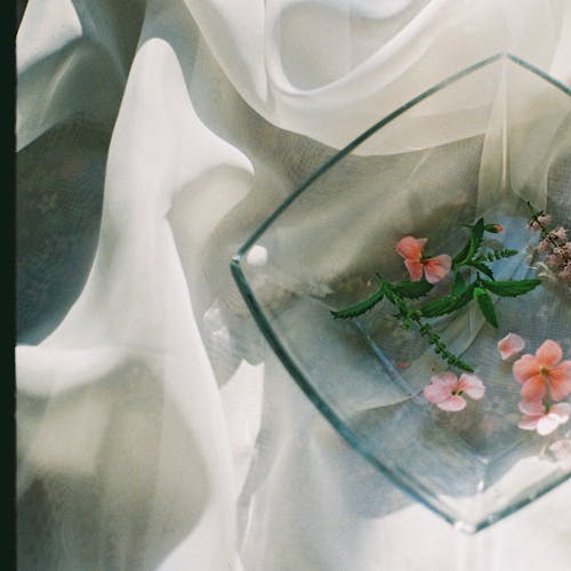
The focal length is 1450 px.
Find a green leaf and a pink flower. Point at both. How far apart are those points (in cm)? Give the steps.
Green leaf: at (511, 287), depth ~ 70.4 cm
Pink flower: at (545, 374), depth ~ 69.0 cm
Offset across the image ~ 4.4 cm
Depth offset = 70.4 - 69.0 = 1.4 cm
Straight-line distance = sqrt(offset across the image**2 + depth offset**2) = sqrt(4.4**2 + 1.4**2) = 4.6 cm
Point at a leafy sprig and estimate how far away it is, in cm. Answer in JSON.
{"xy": [453, 300], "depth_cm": 70.0}
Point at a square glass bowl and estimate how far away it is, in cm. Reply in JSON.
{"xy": [433, 200], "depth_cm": 71.8}
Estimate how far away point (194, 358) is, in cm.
68.6
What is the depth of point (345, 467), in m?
0.697
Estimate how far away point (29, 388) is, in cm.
68.7
